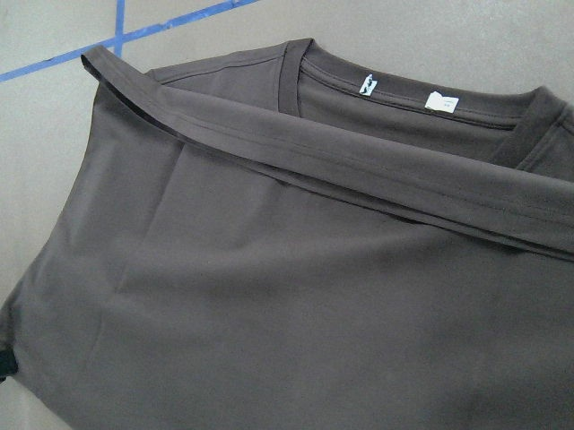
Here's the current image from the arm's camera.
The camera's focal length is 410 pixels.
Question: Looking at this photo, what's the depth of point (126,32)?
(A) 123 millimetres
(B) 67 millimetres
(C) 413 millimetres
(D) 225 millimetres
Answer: C

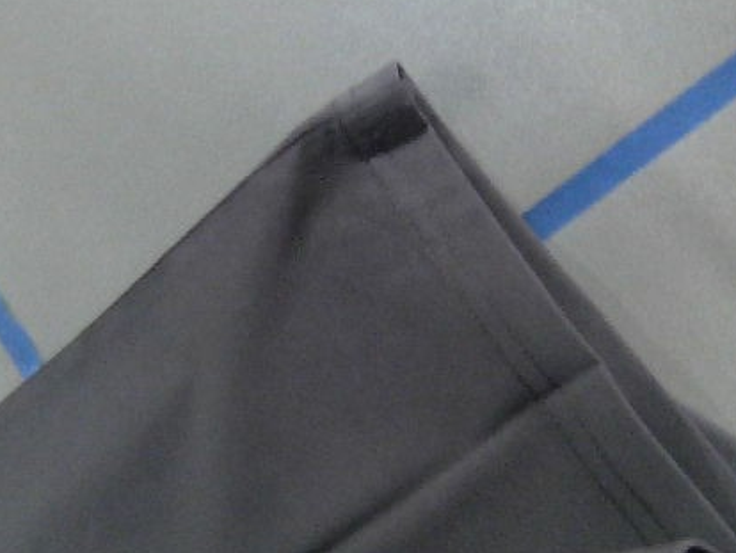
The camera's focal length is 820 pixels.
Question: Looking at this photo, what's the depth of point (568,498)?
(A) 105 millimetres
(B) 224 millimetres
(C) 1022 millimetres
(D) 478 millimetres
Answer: B

